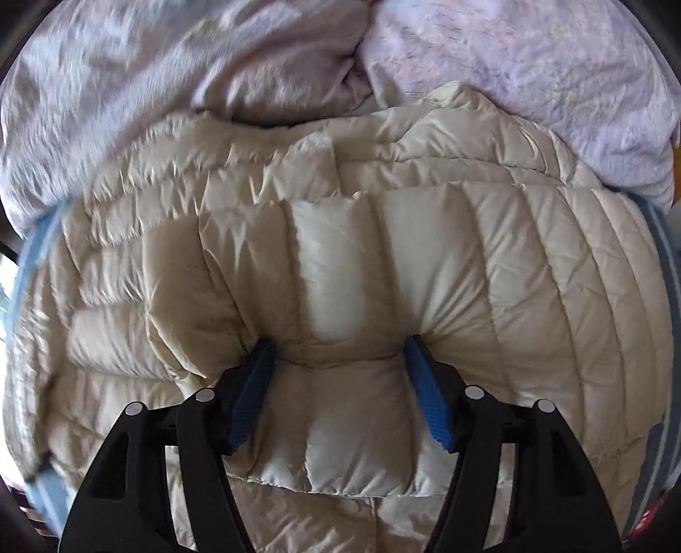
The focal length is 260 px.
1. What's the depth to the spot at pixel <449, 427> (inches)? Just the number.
2.6
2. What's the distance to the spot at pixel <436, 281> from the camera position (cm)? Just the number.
11.6
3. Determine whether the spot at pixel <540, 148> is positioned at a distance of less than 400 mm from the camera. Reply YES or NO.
YES
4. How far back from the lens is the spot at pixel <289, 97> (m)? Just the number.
0.195
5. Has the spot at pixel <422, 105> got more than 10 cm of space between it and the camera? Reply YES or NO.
YES
